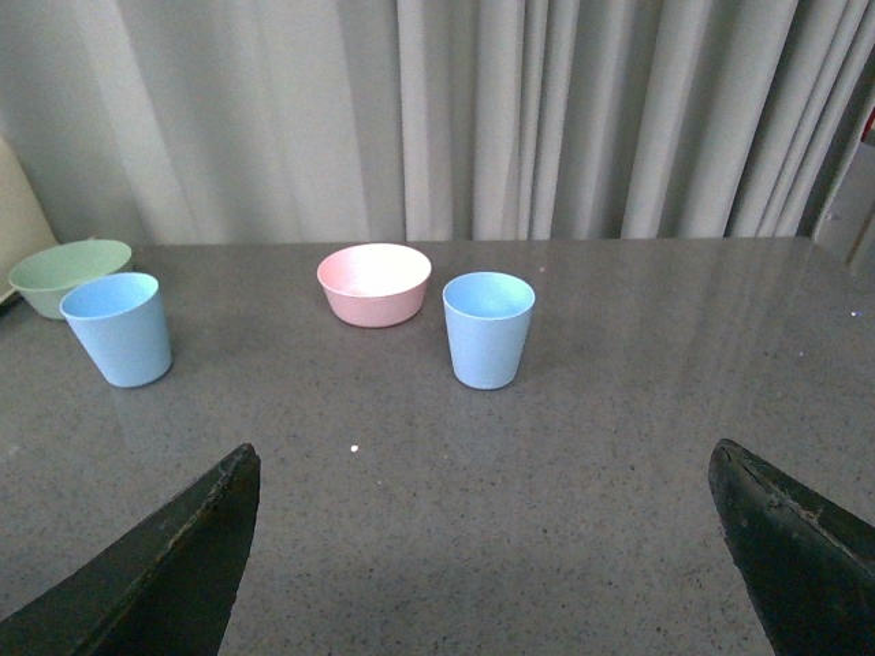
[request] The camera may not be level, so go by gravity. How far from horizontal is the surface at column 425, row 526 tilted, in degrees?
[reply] 0°
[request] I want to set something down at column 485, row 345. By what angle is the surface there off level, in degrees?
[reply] 81°
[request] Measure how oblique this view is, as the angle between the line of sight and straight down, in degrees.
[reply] 57°
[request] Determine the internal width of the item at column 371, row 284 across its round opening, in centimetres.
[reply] 11.7 centimeters
